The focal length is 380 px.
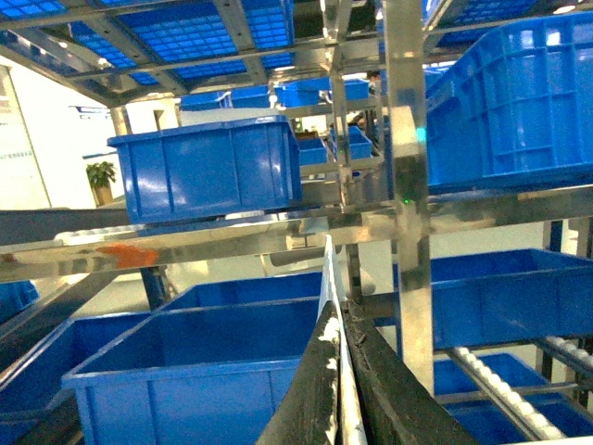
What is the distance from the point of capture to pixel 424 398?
0.067 m

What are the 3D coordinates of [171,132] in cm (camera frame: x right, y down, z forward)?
(-24.8, -18.4, 68.7)

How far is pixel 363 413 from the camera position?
80 millimetres

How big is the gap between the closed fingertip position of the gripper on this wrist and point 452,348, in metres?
0.923

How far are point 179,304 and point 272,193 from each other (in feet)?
1.799

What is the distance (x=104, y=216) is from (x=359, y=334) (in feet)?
3.385

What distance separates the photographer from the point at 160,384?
22.36 inches

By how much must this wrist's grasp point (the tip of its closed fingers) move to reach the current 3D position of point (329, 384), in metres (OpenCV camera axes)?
(-0.004, 0.005, -0.032)

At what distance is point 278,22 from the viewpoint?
2.652ft

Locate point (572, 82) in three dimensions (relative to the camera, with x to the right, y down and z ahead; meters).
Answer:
(0.295, -0.166, 0.413)

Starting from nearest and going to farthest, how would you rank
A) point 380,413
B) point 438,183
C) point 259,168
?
point 380,413, point 438,183, point 259,168

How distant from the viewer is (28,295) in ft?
2.660

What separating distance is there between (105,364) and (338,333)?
0.717 metres

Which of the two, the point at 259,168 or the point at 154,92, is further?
the point at 154,92

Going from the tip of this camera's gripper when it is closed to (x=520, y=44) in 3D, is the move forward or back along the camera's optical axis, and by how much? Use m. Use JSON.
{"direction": "forward", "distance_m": 0.299}

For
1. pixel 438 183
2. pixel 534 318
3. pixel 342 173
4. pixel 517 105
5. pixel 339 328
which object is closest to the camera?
pixel 339 328

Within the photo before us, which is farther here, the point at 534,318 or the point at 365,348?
the point at 534,318

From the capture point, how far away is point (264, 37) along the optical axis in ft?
2.804

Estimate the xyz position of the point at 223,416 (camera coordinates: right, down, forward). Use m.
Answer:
(-0.128, 0.288, 0.575)

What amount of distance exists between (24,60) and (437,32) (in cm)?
89.9

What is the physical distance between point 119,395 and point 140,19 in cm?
69.0

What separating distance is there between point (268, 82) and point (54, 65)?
0.500 meters

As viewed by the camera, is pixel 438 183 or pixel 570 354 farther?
pixel 570 354

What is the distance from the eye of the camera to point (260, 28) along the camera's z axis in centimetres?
82.2

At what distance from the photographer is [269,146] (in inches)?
27.66

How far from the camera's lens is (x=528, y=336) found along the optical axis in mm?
913

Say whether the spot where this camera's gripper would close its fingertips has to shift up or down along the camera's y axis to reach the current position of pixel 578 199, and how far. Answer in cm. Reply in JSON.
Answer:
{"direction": "up", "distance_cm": 5.7}
